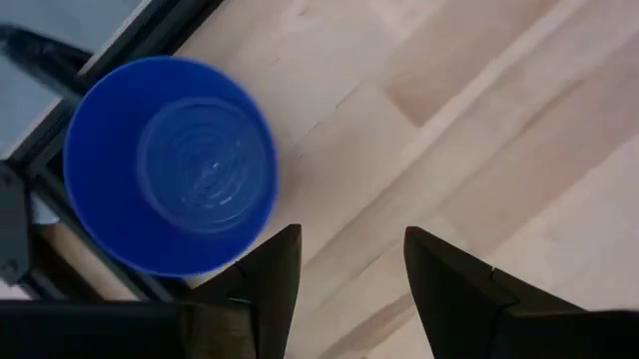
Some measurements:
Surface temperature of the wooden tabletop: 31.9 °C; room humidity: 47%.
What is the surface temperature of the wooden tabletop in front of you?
The wooden tabletop's surface temperature is 31.9 °C.
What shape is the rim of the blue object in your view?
Round, roughly circular
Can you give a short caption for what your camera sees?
A blue bowl sits at the edge of a light wooden surface, with dark gripper fingers in the foreground.
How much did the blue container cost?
I can't tell what it cost from what I see.
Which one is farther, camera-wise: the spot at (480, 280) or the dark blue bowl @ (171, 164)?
dark blue bowl @ (171, 164)
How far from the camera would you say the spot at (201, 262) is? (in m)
0.177
